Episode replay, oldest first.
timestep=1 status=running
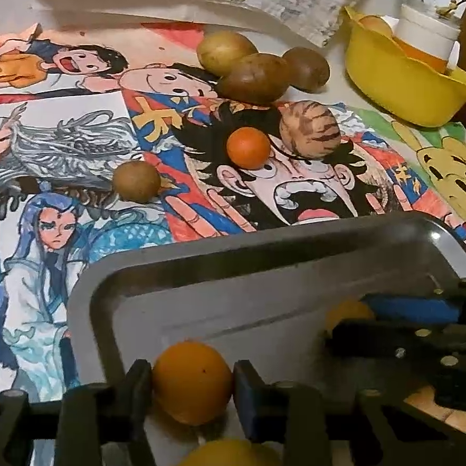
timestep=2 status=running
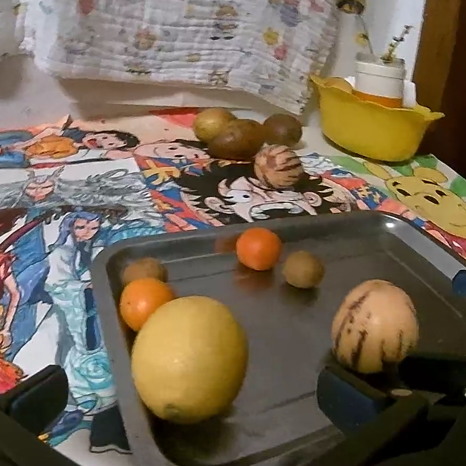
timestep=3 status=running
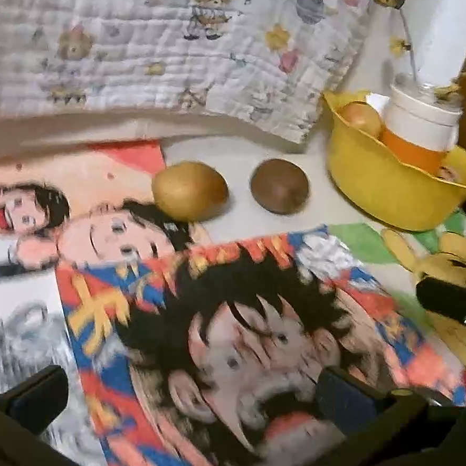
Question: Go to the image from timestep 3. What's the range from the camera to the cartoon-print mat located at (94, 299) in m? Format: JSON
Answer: {"answer_m": 0.274}

